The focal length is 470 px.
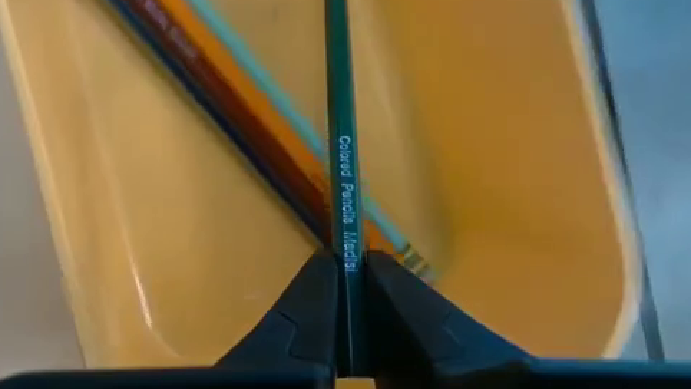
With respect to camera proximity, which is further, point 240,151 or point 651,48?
point 651,48

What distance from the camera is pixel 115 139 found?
0.157 meters

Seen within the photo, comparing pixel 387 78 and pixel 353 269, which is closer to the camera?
pixel 353 269

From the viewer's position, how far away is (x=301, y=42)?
18.8 centimetres

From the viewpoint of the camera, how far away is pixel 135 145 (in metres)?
0.160

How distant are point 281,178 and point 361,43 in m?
0.071

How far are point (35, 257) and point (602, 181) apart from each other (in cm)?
18.6

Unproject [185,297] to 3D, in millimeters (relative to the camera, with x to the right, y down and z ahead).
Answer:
(-58, 37, 164)

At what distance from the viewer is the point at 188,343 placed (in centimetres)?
16.4

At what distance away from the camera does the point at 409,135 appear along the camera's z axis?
0.205 meters

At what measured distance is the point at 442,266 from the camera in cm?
20.6

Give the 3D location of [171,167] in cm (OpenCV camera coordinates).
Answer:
(-6.4, -1.0, 16.5)

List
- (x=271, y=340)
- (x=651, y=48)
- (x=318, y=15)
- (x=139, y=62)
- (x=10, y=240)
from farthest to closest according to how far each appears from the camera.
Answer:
1. (x=651, y=48)
2. (x=318, y=15)
3. (x=139, y=62)
4. (x=10, y=240)
5. (x=271, y=340)

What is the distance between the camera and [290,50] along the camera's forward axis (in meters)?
0.186

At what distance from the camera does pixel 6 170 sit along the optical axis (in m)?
0.142

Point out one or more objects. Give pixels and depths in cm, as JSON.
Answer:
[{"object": "yellow-orange bin", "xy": [129, 220], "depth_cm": 15.8}, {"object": "dark green pencil", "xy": [336, 76], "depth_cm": 11.2}]

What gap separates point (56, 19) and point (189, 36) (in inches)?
1.76

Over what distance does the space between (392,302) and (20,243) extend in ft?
0.426
